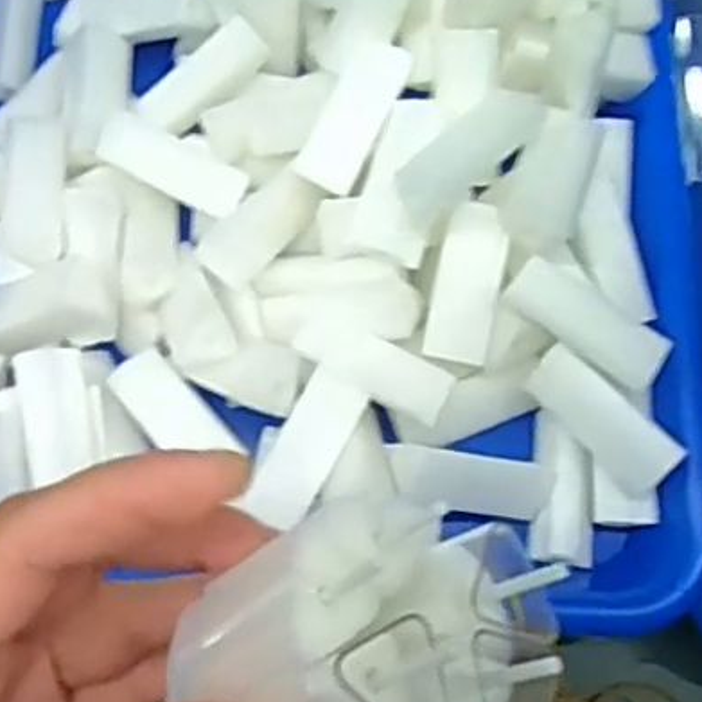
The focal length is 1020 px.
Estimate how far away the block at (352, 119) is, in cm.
30.2
